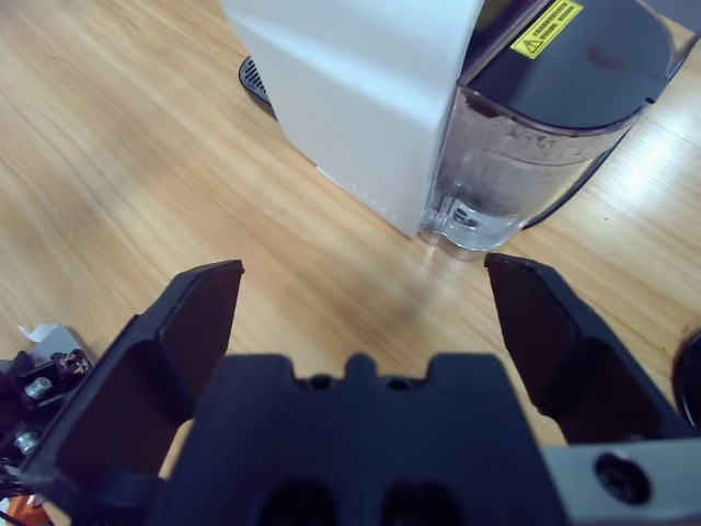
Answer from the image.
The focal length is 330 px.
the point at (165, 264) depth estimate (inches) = 12.3
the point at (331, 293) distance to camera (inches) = 11.6
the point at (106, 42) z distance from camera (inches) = 16.2
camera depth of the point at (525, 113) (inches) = 5.4
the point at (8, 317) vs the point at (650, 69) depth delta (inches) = 6.7
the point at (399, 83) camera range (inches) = 6.4
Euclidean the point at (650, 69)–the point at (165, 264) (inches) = 14.5
